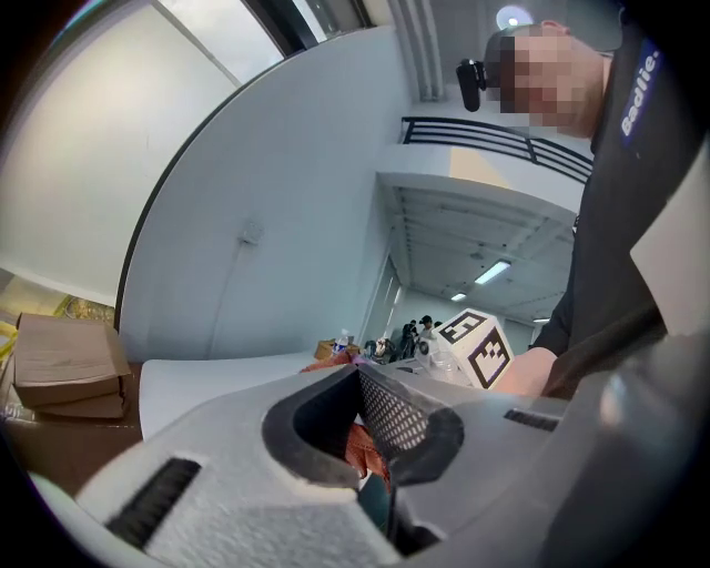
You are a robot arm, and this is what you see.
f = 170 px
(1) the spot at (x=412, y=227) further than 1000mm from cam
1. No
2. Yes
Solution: 2.
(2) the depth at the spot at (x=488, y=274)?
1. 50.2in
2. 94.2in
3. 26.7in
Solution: 2.
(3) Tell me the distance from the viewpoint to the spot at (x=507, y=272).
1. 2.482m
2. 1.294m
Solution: 1.
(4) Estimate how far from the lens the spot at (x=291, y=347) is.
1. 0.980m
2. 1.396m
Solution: 1.
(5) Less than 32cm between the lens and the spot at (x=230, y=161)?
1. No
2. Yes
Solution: 1.
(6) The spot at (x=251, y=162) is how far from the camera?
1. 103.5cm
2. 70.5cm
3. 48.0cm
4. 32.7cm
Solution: 3.
